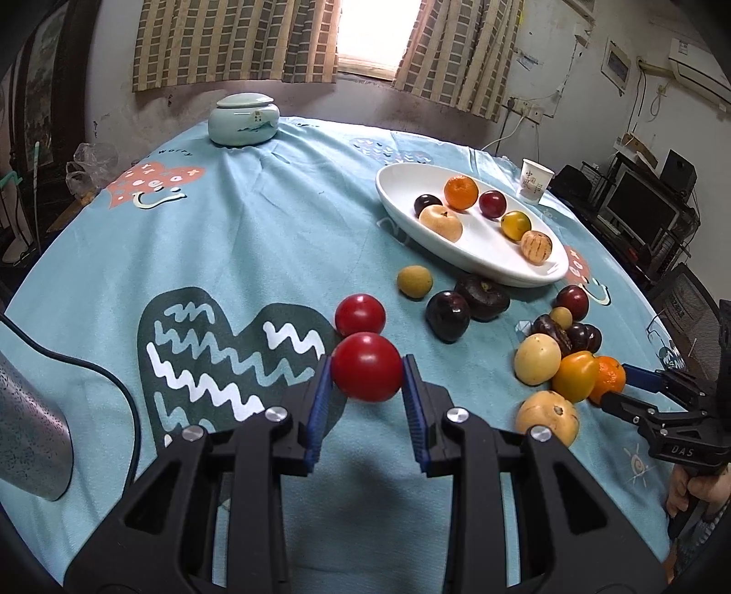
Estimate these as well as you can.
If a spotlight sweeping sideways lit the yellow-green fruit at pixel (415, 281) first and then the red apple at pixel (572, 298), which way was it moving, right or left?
Right

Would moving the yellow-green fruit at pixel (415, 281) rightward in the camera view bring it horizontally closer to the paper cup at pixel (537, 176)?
Yes

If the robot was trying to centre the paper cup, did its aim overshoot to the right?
No

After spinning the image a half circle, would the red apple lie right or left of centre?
Left

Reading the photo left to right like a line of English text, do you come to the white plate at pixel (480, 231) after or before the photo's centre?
After

